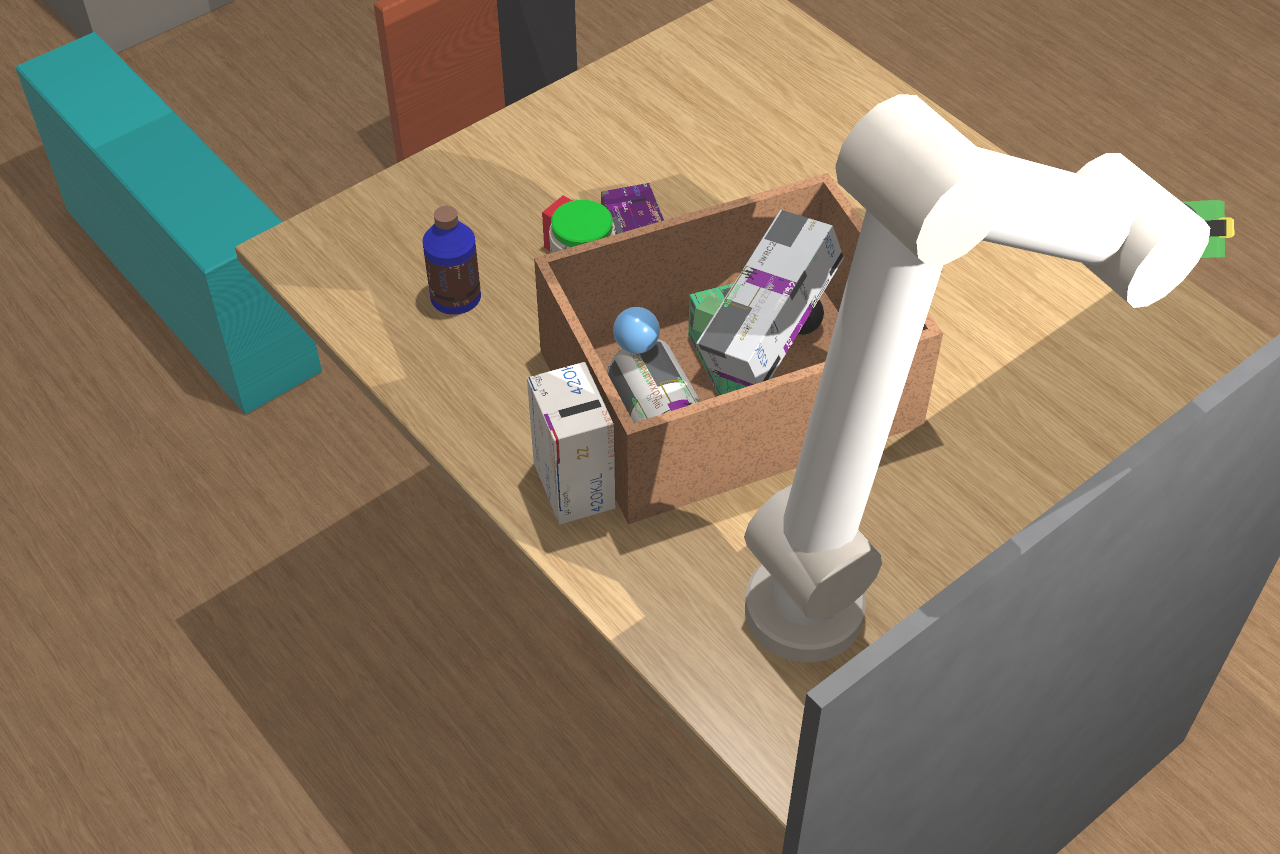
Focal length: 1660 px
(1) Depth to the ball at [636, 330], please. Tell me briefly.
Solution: About 2.00 m from the camera.
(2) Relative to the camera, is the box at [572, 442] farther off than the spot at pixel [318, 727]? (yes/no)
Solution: no
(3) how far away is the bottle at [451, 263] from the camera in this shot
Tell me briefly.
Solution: Depth: 2.13 m.
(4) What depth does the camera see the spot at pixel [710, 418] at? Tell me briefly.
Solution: Approximately 1.89 m.
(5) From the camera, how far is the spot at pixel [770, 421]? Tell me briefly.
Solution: Maybe 1.94 m.
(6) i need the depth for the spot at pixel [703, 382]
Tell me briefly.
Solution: 2.12 m, roughly.
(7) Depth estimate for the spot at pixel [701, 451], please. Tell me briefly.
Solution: The depth is 1.93 m.
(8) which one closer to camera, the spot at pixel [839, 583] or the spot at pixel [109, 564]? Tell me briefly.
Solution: That would be the spot at pixel [839, 583].
